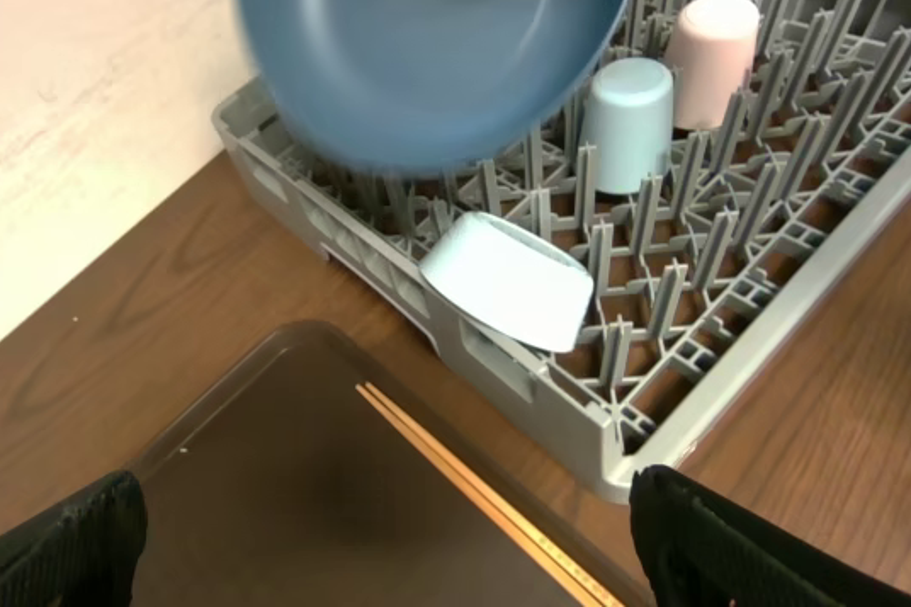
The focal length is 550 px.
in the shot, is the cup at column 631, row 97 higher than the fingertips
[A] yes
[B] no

A

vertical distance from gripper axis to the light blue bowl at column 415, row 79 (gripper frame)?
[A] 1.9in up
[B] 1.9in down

A

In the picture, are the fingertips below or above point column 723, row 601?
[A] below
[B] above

B

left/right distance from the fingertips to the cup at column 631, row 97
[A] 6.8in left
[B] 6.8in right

B

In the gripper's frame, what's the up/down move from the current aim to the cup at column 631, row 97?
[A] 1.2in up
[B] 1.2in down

A

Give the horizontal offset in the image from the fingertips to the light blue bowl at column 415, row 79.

0.6in right

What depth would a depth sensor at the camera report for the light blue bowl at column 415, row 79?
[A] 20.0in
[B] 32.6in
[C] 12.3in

C

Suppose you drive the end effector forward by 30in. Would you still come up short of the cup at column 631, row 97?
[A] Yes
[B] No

B

